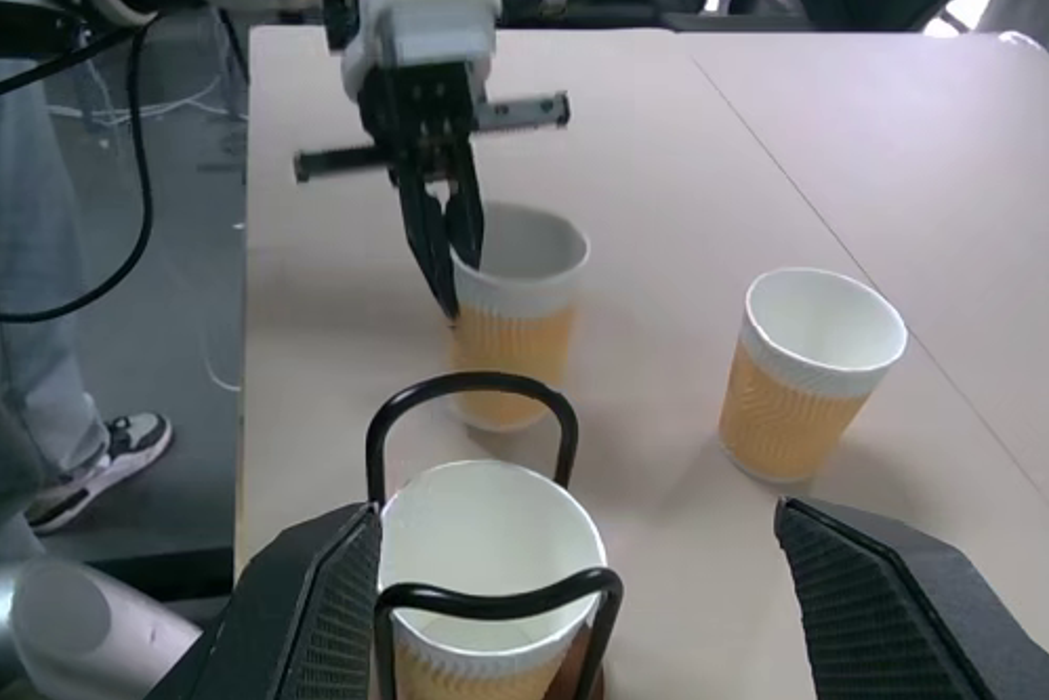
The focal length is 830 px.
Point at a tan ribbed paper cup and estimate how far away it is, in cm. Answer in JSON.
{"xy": [820, 337], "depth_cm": 40.6}
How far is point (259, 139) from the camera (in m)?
0.60
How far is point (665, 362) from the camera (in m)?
0.47
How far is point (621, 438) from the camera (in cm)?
43.0
